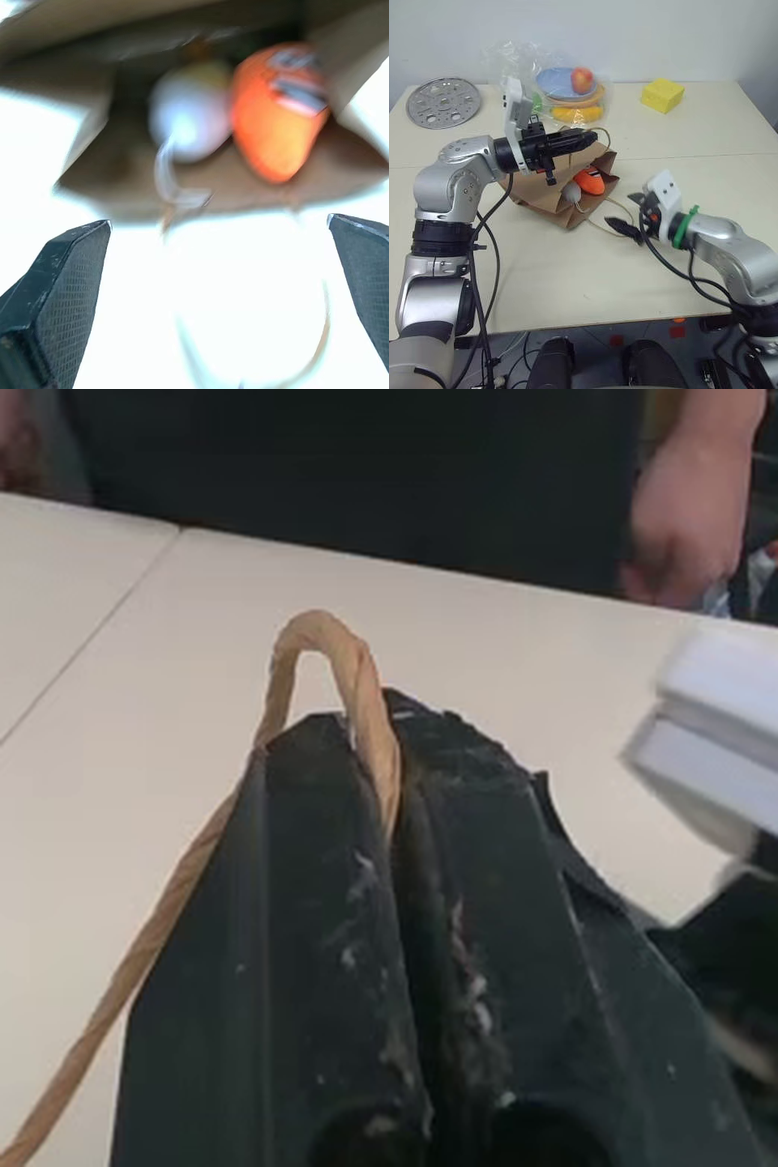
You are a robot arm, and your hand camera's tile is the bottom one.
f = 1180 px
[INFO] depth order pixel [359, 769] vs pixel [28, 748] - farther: Pixel [28, 748].
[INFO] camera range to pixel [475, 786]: 0.079 m.
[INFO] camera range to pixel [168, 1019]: 0.066 m.
